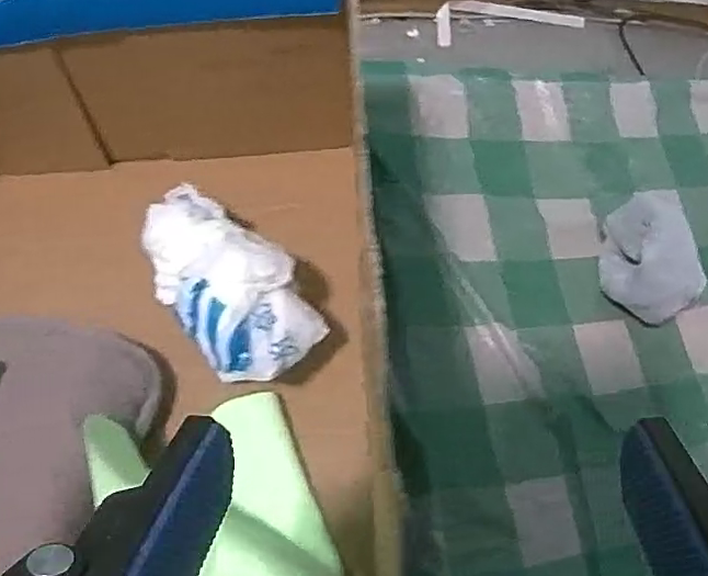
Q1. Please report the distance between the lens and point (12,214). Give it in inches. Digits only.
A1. 12.2

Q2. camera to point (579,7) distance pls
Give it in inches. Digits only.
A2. 35.7

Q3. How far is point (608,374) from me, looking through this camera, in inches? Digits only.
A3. 11.3

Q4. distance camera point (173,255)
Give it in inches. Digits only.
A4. 10.1

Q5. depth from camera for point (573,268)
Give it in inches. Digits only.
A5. 12.2

